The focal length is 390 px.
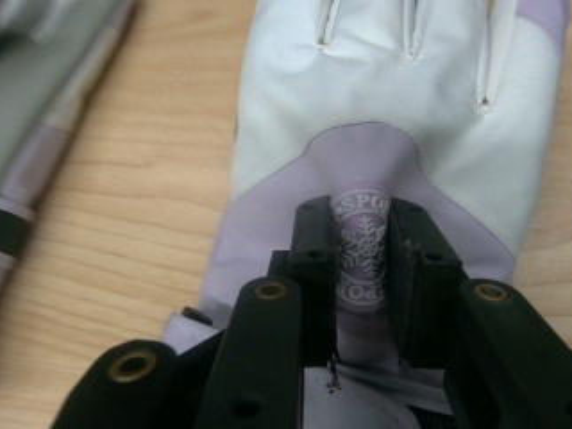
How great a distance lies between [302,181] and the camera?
0.317 ft

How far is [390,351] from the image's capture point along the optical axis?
8.3 cm

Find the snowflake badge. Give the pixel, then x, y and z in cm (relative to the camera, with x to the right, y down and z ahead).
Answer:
(361, 242), at (1.7, 0.6, 8.6)

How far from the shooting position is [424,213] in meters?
0.09

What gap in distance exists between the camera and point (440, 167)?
91 millimetres

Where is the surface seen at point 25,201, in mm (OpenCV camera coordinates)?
(-109, -6, 173)

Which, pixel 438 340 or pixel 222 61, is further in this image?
pixel 222 61

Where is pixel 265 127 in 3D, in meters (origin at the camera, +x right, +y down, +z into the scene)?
(-0.005, -0.022, 0.101)

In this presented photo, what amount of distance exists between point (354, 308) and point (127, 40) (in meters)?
0.20

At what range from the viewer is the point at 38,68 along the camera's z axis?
187 mm

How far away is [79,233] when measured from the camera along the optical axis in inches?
6.96

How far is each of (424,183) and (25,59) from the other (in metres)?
0.19

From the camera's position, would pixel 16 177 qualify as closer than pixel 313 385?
No

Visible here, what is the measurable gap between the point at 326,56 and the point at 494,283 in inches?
2.66

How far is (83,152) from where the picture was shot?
19.4 cm

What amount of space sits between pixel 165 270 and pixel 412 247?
0.380 ft

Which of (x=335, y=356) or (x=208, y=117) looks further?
(x=208, y=117)

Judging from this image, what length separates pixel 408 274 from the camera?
71 mm
